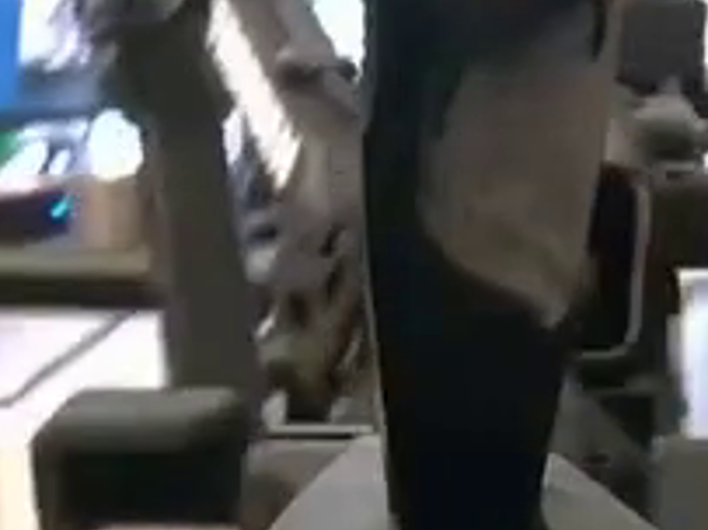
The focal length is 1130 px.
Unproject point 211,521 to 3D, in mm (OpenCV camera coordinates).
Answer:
(-27, 49, 214)

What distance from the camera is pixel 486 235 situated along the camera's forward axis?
7.6 cm

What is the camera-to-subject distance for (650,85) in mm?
268

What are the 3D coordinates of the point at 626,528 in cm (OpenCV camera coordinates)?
(2.1, 2.0, 8.5)

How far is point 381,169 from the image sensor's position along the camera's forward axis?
0.244ft

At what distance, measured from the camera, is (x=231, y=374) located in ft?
1.708

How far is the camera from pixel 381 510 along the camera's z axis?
87 mm

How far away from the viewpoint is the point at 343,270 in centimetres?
33.9

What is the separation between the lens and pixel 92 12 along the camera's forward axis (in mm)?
508

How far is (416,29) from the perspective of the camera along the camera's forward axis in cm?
7.0

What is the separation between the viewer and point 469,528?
0.088 m

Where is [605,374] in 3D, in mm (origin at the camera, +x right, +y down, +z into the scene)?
(49, 21, 218)
